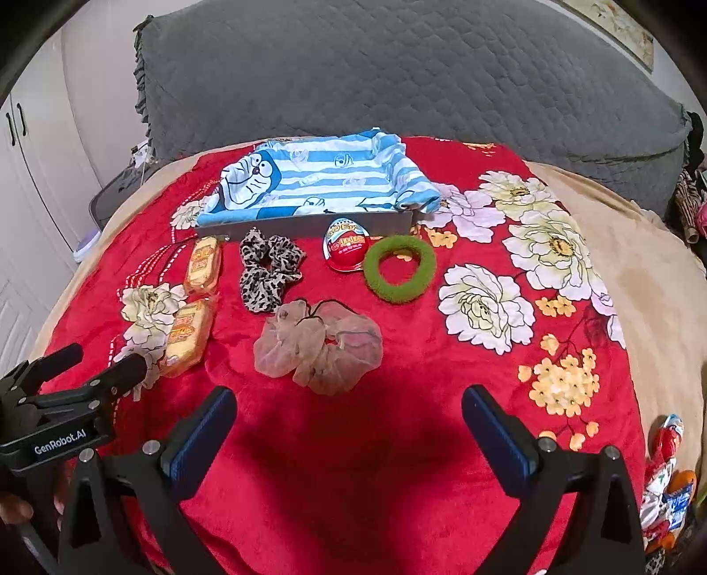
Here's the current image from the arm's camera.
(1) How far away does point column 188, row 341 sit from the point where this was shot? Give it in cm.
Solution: 21.5
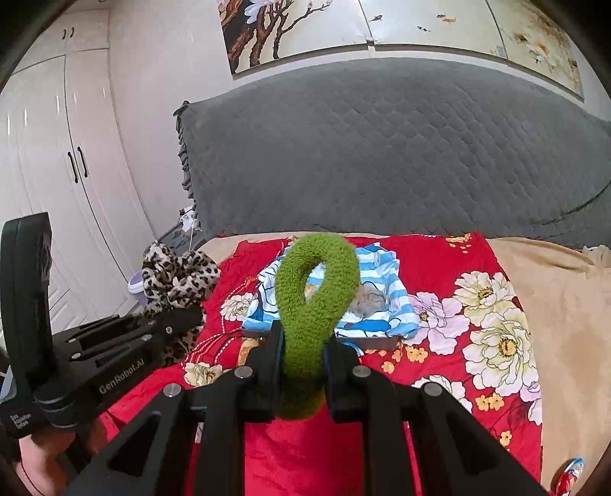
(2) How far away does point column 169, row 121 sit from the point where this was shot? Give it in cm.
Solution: 100.6
